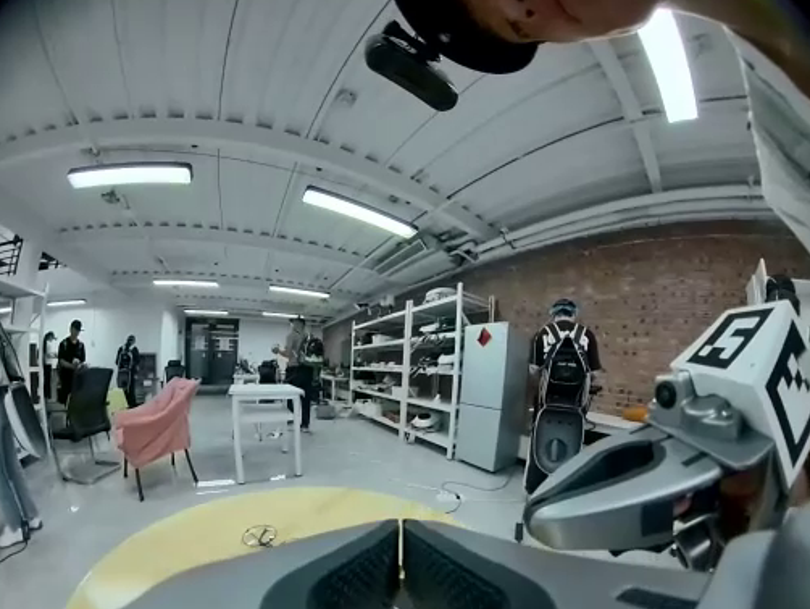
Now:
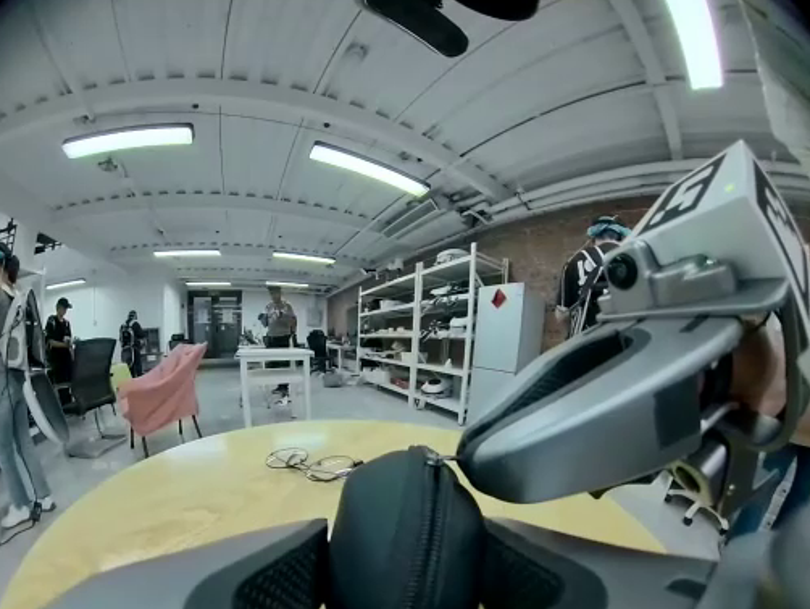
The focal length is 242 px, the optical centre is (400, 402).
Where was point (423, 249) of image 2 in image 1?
[413, 286]
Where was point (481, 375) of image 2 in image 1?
[468, 411]
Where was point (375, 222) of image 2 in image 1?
[367, 259]
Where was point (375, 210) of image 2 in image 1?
[367, 249]
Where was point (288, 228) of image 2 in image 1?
[284, 263]
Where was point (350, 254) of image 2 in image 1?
[345, 288]
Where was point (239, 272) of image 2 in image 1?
[237, 301]
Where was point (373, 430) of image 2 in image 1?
[338, 500]
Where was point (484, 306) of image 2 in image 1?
[471, 344]
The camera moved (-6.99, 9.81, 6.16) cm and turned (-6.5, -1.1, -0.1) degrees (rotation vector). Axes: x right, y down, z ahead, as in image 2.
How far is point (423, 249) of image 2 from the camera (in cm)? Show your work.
In image 1: (413, 286)
Lens distortion: too large to triangulate
Estimated depth ~ 377.2 cm
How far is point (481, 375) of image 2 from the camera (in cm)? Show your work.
In image 1: (468, 411)
Lens distortion: small
Without the rotation = (468, 411) rotated by (6.5, 1.1, 0.1) degrees = (473, 384)
Shift in y = 384 - 375 = 9 px, too small to triangulate
Estimated depth ~ 248.6 cm
